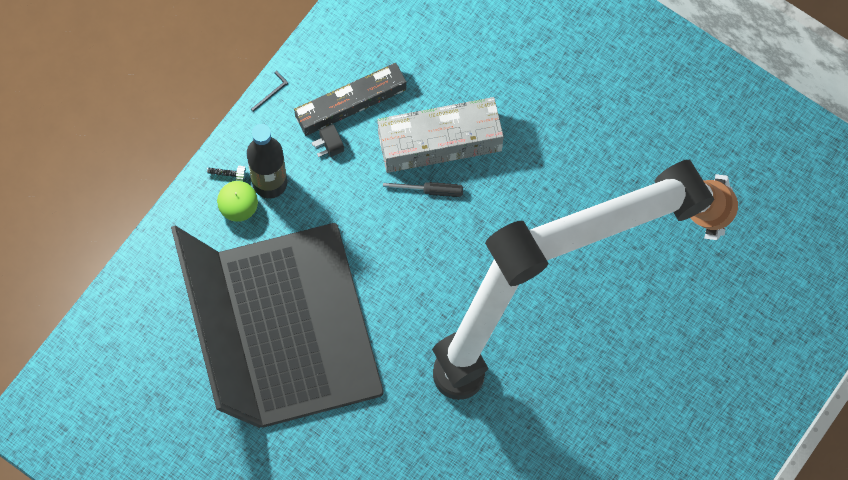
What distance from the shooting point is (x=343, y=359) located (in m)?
3.60

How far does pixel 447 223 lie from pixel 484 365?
0.31 m

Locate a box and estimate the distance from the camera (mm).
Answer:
[350, 99], 3714 mm

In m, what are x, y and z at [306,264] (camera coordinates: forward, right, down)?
(3.647, -0.196, 0.041)

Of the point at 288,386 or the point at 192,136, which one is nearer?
the point at 288,386

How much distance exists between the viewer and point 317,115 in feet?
12.15

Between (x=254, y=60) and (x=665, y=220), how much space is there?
3.918 feet

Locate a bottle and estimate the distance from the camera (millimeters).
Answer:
(266, 163), 3552 millimeters

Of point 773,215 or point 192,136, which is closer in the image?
point 773,215

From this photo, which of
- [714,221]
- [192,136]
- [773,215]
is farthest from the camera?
[192,136]

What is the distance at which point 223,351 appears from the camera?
3.49m

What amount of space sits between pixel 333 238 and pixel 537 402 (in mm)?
438

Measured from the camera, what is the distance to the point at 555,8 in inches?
150.04

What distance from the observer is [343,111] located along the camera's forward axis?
3.71 metres

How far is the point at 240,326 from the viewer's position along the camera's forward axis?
361.2 centimetres

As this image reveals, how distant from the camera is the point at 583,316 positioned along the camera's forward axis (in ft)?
11.93

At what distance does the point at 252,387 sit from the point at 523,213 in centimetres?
54.4

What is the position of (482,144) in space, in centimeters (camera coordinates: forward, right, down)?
(367.5, 9.8, -16.1)

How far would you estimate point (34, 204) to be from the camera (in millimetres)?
4441
